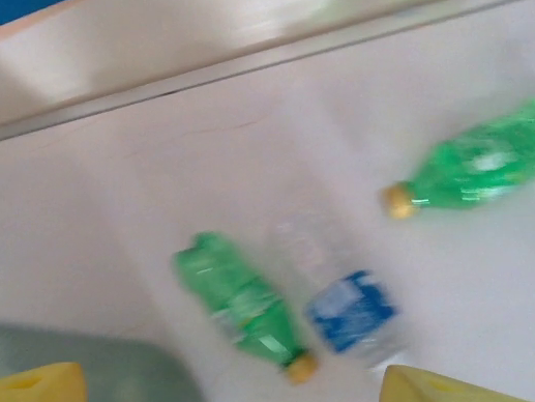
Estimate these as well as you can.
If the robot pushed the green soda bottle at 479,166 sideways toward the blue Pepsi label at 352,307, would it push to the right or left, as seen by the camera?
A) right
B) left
B)

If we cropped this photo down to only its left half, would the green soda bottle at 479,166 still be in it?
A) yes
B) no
B)

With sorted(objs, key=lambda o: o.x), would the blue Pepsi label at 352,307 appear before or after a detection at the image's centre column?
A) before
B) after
B)

